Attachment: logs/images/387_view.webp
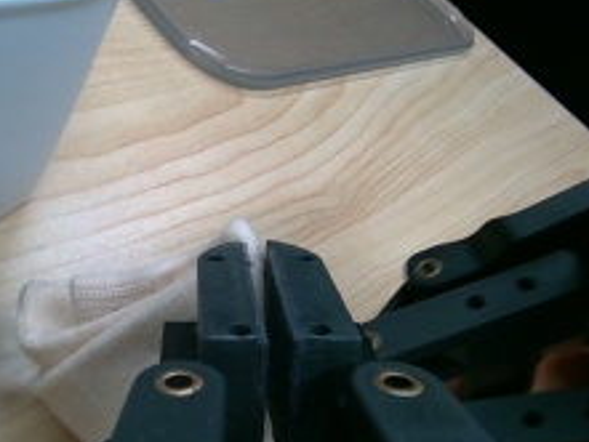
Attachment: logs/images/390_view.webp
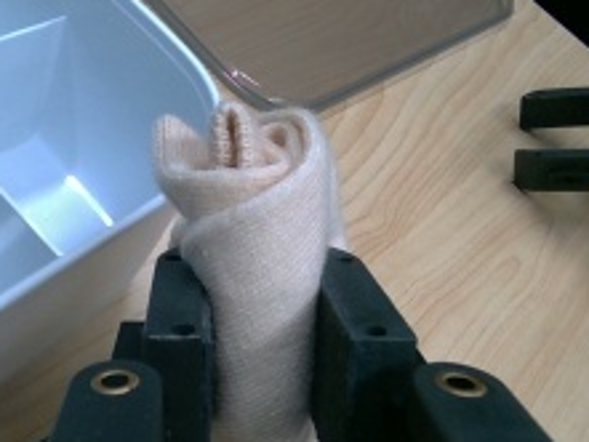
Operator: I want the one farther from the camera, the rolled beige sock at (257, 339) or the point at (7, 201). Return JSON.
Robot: {"result": "point at (7, 201)"}
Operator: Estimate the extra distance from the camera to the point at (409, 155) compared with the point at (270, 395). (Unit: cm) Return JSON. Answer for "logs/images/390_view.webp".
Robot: {"result_cm": 23.8}
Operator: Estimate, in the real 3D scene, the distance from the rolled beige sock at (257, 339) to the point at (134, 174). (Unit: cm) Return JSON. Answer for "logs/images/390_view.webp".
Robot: {"result_cm": 12.3}
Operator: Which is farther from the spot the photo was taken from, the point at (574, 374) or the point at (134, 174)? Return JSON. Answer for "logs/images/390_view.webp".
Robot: {"result": "point at (574, 374)"}
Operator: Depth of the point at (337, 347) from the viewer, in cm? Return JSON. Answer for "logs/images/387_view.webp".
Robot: {"result_cm": 7.6}
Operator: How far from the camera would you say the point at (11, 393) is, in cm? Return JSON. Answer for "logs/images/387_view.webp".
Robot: {"result_cm": 12.4}
